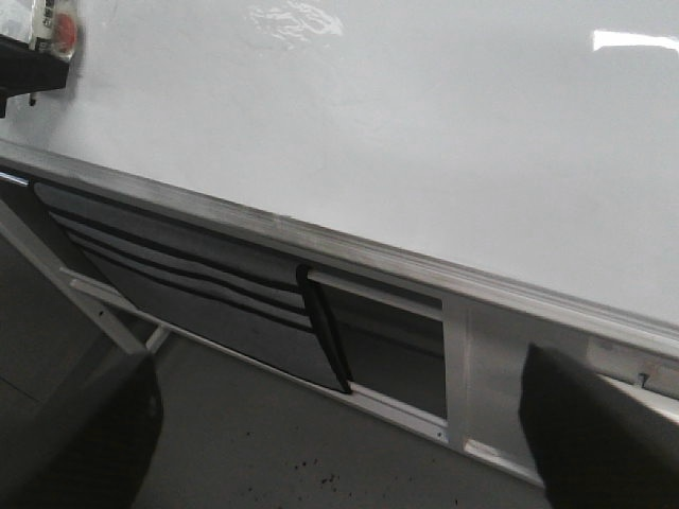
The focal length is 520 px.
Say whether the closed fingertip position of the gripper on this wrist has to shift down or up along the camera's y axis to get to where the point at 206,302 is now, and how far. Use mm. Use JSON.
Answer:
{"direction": "down", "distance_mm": 42}

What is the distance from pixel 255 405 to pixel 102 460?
3.914 feet

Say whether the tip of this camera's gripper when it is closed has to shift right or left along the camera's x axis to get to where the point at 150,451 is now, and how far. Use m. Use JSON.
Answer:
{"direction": "left", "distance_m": 0.035}

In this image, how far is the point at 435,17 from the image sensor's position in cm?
28.0

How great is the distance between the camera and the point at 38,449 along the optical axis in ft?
0.246

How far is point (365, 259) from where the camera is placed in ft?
1.141

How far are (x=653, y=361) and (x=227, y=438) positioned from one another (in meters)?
1.051

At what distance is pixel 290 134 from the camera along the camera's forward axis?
350 millimetres

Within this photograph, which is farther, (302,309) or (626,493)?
(302,309)

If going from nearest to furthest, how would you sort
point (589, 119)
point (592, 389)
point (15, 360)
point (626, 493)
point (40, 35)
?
point (626, 493), point (592, 389), point (589, 119), point (40, 35), point (15, 360)

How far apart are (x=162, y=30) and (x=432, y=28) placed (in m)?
0.200

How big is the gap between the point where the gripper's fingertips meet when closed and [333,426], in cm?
109.2

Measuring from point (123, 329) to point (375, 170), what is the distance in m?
1.017

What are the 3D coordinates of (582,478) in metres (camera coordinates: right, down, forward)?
(0.037, 0.036, 0.081)

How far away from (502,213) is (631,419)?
22.5cm

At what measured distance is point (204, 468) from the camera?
3.752 ft

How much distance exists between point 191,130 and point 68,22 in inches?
5.08

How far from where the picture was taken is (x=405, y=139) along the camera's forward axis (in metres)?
0.311

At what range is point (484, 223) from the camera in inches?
12.02

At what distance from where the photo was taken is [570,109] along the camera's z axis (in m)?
0.264

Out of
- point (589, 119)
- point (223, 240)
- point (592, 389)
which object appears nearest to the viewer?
point (592, 389)

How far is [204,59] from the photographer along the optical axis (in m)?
0.363

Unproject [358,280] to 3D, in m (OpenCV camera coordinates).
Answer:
(0.013, 0.033, 0.460)

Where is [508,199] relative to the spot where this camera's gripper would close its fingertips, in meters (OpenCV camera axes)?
(0.092, -0.056, 0.177)

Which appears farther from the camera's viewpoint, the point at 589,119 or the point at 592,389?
the point at 589,119

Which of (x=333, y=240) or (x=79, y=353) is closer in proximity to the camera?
(x=333, y=240)

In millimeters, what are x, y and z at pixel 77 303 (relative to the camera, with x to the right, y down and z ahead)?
(-526, 119, 1036)
